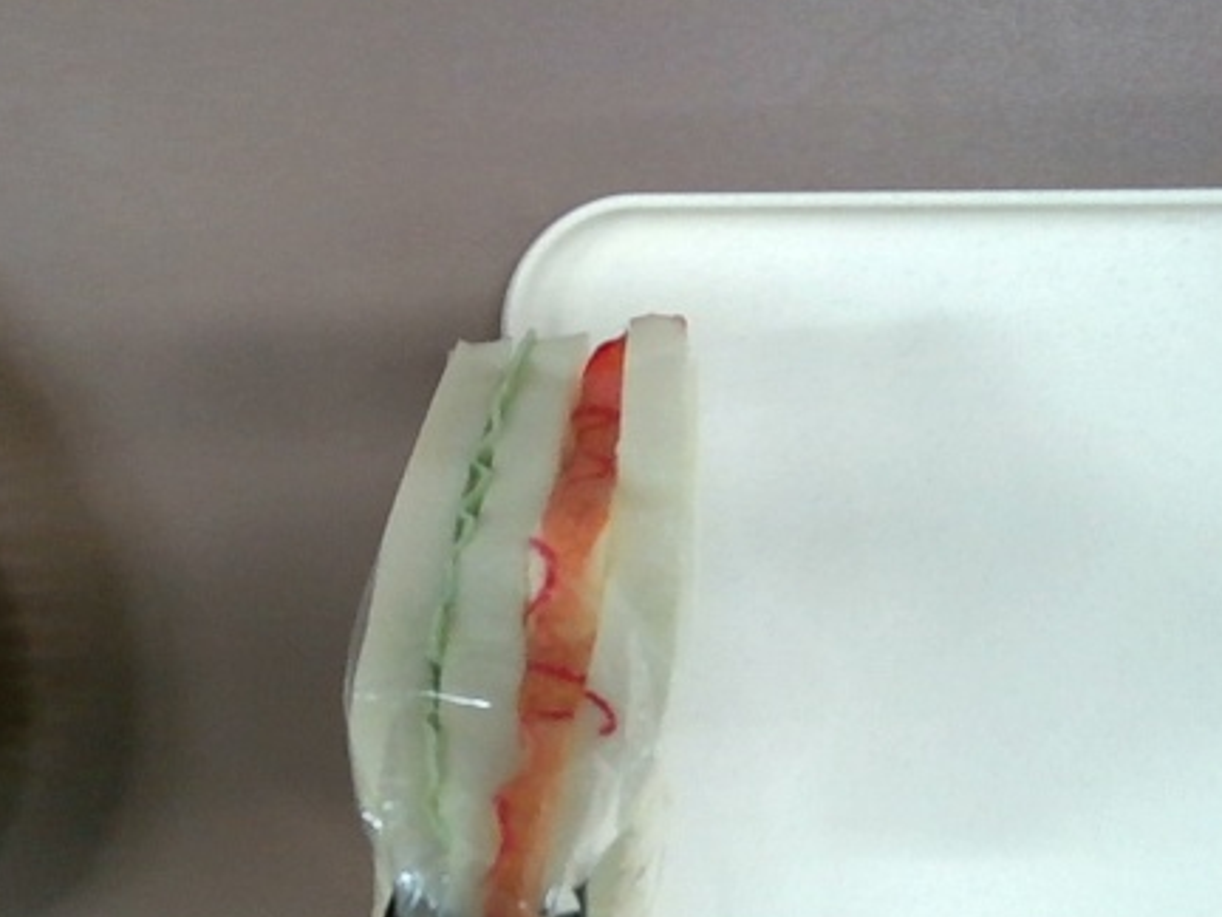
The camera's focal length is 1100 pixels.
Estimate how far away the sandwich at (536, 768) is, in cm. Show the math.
True span: about 3.7 cm
Opposite edges: (350, 746), (642, 782)
Span in the image = sqrt((642 - 350)^2 + (782 - 746)^2) = 294 px
Distance from the camera = focal length * true span / span in the image = 1100 * 3.7 / 294 = 13.8 cm
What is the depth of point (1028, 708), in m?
0.308
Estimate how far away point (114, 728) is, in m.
0.365
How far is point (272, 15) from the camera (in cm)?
27.9
